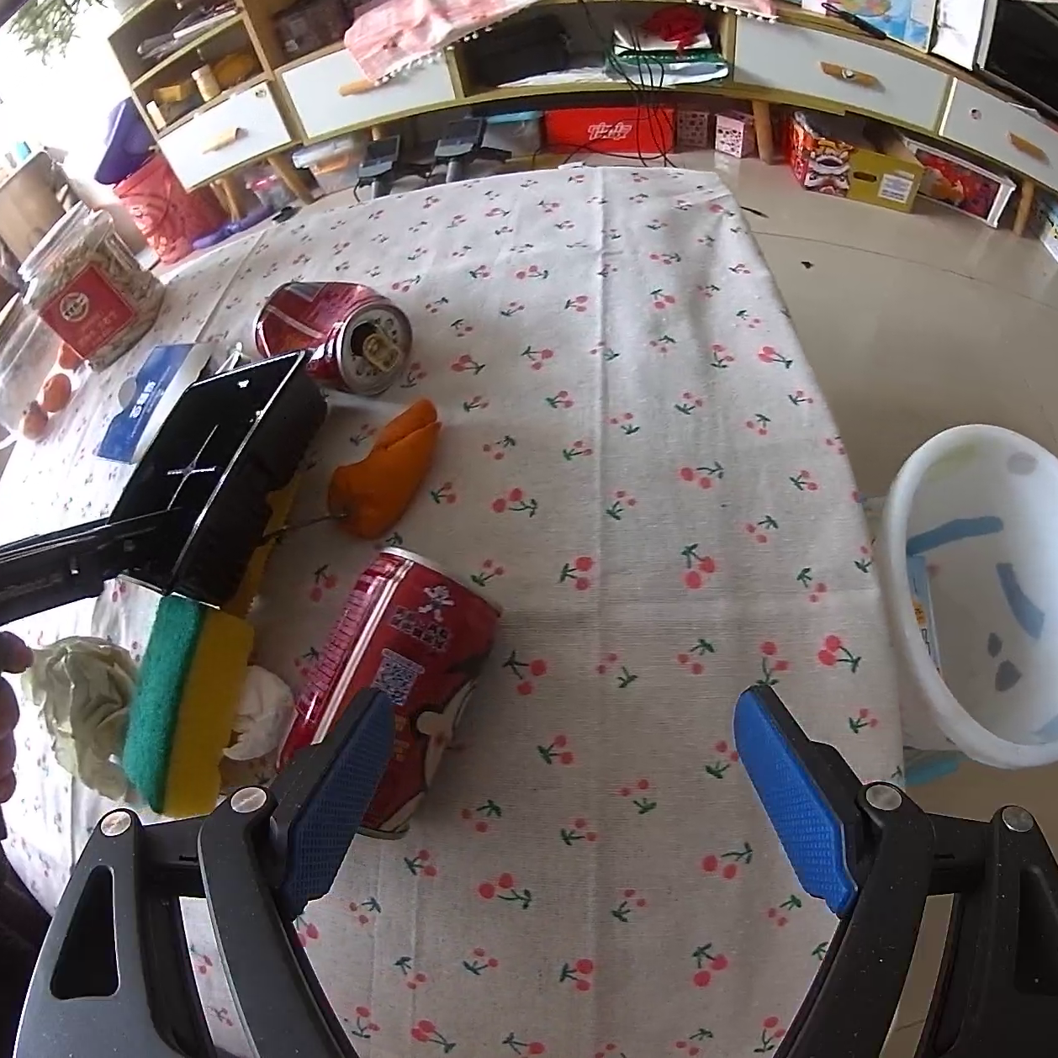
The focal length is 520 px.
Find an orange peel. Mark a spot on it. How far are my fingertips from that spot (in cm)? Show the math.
Where the fingertips would meet: at (570, 699), depth ≈ 12.9 cm
Orange peel: at (387, 478), depth ≈ 20.4 cm
Ahead = object depth - fingertip depth = 20.4 - 12.9 = 7.5 cm
Right of the fingertips ≈ -7.5 cm
Down from the fingertips ≈ -6.9 cm
Distance = √(ahead² + right² + down²) = √(7.5² + (-7.5)² + (-6.9)²) = 12.7 cm
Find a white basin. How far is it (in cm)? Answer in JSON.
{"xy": [1009, 596], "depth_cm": 28.2}
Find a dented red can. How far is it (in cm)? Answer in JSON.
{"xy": [395, 647], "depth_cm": 14.4}
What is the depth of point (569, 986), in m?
0.137
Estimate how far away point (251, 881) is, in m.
0.051
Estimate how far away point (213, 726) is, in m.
0.158
